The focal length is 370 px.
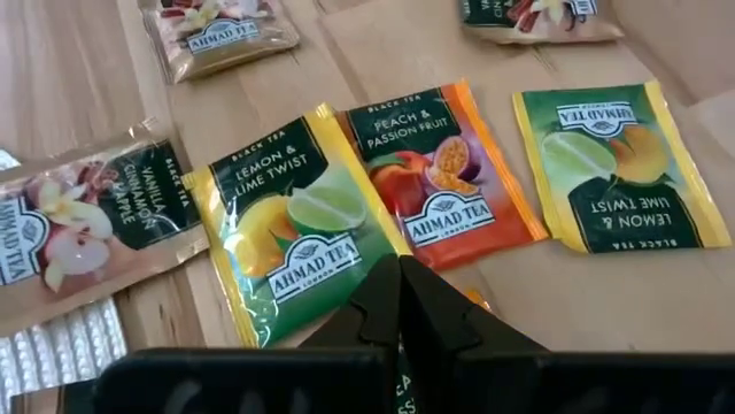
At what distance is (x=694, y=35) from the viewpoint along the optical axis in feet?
0.594

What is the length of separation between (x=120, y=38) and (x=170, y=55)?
0.033 meters

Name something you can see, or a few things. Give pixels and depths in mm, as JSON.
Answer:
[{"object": "lemon-lime sachet", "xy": [291, 237], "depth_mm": 134}]

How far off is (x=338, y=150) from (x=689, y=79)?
166 mm

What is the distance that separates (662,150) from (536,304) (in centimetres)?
8.6

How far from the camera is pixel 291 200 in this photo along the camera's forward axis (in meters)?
0.140

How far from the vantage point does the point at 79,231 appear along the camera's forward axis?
0.442ft

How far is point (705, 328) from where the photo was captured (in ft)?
0.415

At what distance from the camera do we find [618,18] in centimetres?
18.6

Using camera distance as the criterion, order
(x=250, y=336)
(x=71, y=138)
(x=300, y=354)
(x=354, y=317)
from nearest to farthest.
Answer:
(x=300, y=354) < (x=354, y=317) < (x=250, y=336) < (x=71, y=138)

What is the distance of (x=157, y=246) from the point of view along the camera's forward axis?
0.442 ft

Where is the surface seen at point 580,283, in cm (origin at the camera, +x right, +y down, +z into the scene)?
(7.6, 2.6, 13.3)

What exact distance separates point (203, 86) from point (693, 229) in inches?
8.20

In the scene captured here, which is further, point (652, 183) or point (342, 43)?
point (342, 43)

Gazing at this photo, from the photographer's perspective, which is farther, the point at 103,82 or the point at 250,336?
the point at 103,82

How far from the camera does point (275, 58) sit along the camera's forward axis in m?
0.176

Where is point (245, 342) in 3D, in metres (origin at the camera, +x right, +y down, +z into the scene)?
(-0.042, 0.044, 0.125)

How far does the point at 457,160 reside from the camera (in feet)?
0.486
